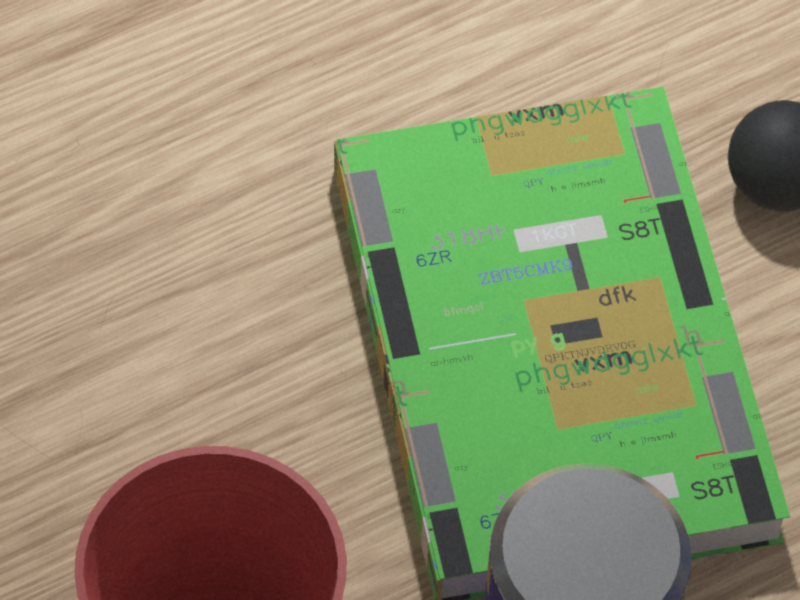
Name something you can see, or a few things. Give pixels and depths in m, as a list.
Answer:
- ball (768, 156): 1.311 m

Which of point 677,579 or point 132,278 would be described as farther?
point 132,278

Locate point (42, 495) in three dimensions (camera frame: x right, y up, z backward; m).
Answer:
(-0.131, -0.072, -1.274)

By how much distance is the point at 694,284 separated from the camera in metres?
1.300

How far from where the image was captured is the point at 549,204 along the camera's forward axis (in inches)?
51.85

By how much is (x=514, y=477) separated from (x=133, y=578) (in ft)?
0.478

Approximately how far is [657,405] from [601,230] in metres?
0.077

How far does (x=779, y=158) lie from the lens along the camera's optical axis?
4.298 ft

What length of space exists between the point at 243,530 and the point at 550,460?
12.1cm

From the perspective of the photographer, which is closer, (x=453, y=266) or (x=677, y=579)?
(x=677, y=579)

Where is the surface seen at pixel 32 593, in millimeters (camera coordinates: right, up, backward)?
(-133, -106, -1254)

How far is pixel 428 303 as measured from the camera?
1294 mm

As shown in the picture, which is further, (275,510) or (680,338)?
(680,338)

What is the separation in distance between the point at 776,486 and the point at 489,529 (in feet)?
0.347

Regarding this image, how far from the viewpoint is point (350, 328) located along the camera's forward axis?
51.69 inches

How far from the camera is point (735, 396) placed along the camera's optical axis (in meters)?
1.277

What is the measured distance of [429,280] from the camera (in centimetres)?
129.9

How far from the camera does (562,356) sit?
1284 mm
